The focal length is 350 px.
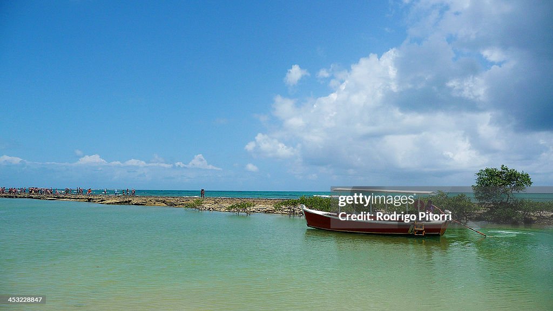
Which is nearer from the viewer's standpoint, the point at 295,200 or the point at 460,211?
the point at 460,211

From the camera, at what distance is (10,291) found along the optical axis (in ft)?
37.7

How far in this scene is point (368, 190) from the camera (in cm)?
2478

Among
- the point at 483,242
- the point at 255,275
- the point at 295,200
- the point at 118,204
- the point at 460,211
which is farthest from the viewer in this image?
the point at 118,204

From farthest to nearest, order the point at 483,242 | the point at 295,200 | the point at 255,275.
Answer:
the point at 295,200, the point at 483,242, the point at 255,275

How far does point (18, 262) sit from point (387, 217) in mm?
21864

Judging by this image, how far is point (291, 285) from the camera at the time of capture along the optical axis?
12664 millimetres

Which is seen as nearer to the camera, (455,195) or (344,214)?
(344,214)

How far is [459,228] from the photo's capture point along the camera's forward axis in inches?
1292

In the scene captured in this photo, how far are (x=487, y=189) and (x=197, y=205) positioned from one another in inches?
1388

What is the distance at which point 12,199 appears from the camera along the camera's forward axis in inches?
2862

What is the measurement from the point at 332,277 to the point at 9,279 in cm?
1214

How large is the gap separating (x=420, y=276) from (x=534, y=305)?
3937 millimetres

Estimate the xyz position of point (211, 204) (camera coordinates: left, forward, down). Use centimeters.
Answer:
(978, 5269, 741)

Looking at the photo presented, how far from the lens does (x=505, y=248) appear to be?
21.6 meters

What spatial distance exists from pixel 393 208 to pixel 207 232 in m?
14.5

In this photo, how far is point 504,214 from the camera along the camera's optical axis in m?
33.4

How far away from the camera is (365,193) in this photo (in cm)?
2617

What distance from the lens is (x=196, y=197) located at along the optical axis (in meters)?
78.1

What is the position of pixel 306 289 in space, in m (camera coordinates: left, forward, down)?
(-1.06, 12.24, 4.73)

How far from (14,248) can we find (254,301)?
15.3 metres

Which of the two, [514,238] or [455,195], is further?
[455,195]

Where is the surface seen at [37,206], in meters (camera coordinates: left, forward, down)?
(35.68, 51.91, 7.62)
